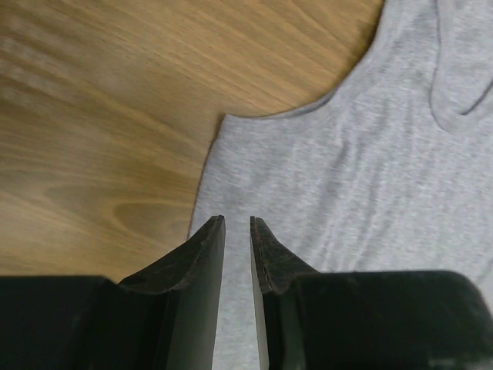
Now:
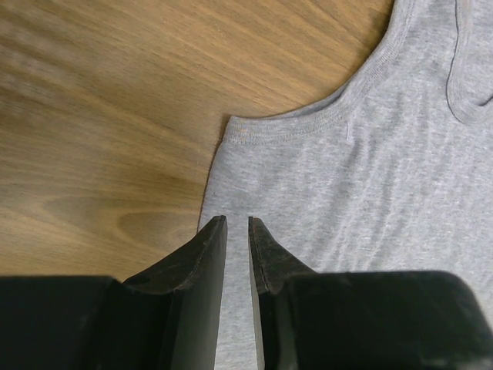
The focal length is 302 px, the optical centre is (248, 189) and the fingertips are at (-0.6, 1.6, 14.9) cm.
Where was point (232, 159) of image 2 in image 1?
[226, 155]
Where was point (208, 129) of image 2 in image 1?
[204, 126]
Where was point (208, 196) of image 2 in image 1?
[202, 189]
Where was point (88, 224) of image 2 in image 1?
[86, 212]
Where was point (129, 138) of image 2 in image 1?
[129, 131]
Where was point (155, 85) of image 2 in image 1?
[155, 82]
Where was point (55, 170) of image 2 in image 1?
[57, 159]
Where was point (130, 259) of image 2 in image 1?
[125, 248]
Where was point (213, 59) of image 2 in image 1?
[211, 61]
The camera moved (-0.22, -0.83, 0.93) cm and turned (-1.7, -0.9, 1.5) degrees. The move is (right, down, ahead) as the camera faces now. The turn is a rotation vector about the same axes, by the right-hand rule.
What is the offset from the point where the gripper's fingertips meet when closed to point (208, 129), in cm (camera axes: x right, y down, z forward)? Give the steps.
Match in image 1: (204, 126)
Lens distortion: small
Corrected for the turn = (204, 126) rotated by (1.7, 0.9, -1.5) degrees = (207, 118)
Parallax in y = 118 − 129 = -11 px
Pixels from centre = 118 − 189 = -71 px
Depth = (focal length × move down − pixels from centre × move ahead) / parallax = (302 × (-0.83) − (-71) × 0.93) / (-11) = (-250.66 − (-66.03)) / (-11) = -184.63 / (-11) = 16.8 cm
Right of the camera = (x − centre x) × depth / focal length = (208 − 248) × 16.8 / 302 = -2.2 cm
Down from the camera = (y − centre y) × depth / focal length = (129 − 189) × 16.8 / 302 = -3.3 cm
From the fingertips = (right, down, depth) − fingertips = (-2.2, -3.3, 16.8) − (-0.6, 1.6, 14.9) = (-1.6, -4.9, 1.9) cm
Would closing now pinch that exact spot? no
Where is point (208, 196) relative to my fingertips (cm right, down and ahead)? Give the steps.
Match in image 1: (202, 189)
Lens distortion: small, but the point shifts too little to triangulate reliably
Depth by eye ≈ 17.7 cm
Right of the camera = (x − centre x) × depth / focal length = (208 − 248) × 17.7 / 302 = -2.3 cm
Down from the camera = (y − centre y) × depth / focal length = (196 − 189) × 17.7 / 302 = 0.4 cm
From the fingertips = (right, down, depth) − fingertips = (-2.3, 0.4, 17.7) − (-0.6, 1.6, 14.9) = (-1.7, -1.2, 2.8) cm
Would closing now pinch that exact spot? no
